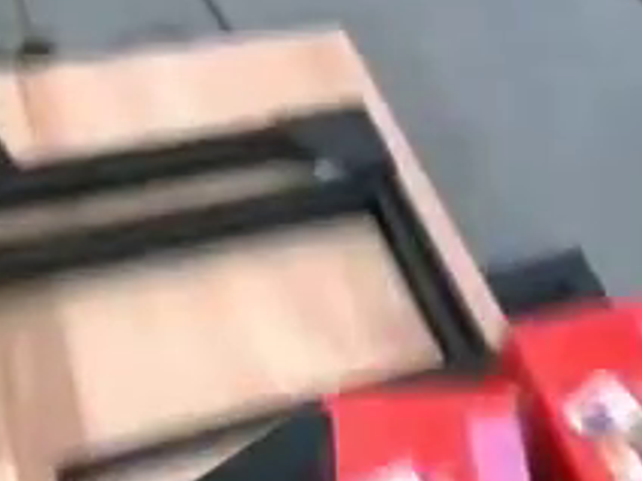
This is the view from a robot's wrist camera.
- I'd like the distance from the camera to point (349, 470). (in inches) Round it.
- 8 in from the camera.
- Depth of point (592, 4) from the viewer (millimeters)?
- I'd say 2326 mm.
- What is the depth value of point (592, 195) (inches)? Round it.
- Around 74 in.
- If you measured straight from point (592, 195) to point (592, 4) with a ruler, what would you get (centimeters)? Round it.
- About 67 cm, straight-line.
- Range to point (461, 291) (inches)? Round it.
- Roughly 22 in from the viewpoint.
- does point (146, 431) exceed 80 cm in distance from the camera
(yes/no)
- no
